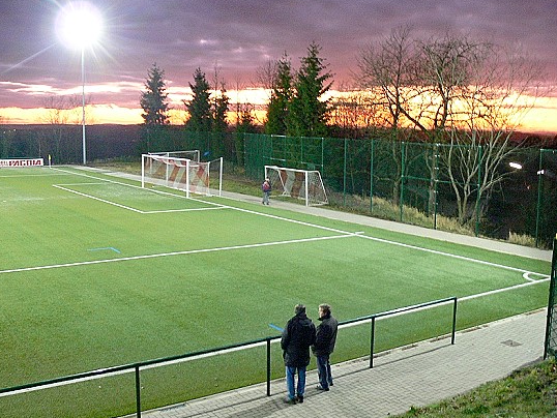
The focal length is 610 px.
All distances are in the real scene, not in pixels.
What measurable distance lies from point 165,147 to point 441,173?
1539 inches

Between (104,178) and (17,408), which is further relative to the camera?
(104,178)

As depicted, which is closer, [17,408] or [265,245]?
[17,408]

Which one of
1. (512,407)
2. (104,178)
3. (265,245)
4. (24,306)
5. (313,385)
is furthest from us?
(104,178)

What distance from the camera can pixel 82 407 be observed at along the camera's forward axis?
30.4ft

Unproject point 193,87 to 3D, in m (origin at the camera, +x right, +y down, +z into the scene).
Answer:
(-9.64, -13.73, 69.06)

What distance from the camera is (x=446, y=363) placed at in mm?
10876

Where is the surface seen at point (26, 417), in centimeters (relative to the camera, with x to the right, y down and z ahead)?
(-367, 304, 890)

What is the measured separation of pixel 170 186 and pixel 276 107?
12918 millimetres

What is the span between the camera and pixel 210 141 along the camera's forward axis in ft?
188

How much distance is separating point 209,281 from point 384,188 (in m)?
17.8

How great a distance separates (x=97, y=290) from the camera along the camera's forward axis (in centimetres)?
1606

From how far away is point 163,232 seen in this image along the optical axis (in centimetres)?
2495

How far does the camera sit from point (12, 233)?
957 inches

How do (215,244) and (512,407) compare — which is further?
(215,244)

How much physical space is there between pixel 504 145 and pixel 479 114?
3.91m

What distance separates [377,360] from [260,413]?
3.11 meters

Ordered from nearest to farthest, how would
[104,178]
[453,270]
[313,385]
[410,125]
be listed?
[313,385]
[453,270]
[410,125]
[104,178]

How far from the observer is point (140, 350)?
38.6ft

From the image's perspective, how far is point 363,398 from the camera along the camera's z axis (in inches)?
366

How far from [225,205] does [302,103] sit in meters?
13.1

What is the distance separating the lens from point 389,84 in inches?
1506

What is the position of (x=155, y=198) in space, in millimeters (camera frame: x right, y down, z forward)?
(-7371, -654, 36765)
